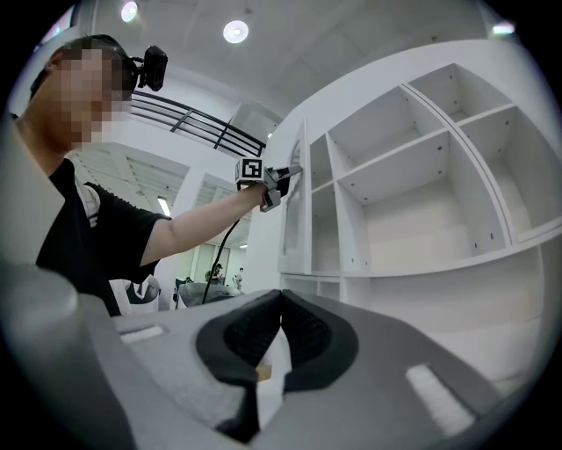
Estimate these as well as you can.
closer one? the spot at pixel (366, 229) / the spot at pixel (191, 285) the spot at pixel (366, 229)
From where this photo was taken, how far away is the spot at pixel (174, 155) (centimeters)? roughly 134 centimetres
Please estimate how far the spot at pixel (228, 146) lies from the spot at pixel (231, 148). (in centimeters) roughly 9 centimetres
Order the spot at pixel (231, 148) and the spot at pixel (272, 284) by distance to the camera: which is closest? the spot at pixel (272, 284)
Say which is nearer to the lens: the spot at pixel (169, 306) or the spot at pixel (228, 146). the spot at pixel (169, 306)
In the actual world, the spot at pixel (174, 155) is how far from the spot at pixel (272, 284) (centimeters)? roughly 196 centimetres
